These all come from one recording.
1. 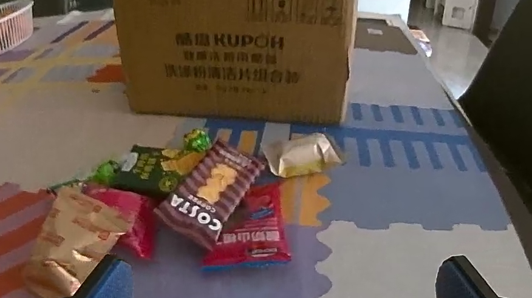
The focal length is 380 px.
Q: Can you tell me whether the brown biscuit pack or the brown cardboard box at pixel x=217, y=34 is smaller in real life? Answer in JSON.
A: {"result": "brown biscuit pack"}
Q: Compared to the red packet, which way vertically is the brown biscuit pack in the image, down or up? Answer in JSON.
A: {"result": "up"}
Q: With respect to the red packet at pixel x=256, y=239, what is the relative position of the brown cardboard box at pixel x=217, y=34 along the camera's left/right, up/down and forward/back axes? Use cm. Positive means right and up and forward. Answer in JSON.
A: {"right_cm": -4.5, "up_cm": 16.4, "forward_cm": 9.4}
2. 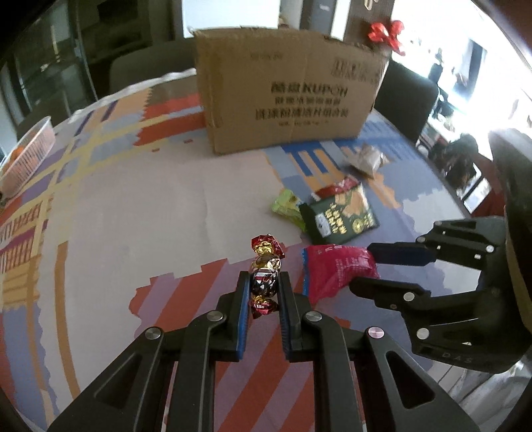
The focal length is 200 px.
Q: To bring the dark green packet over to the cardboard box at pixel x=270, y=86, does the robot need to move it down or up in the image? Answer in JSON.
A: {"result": "up"}
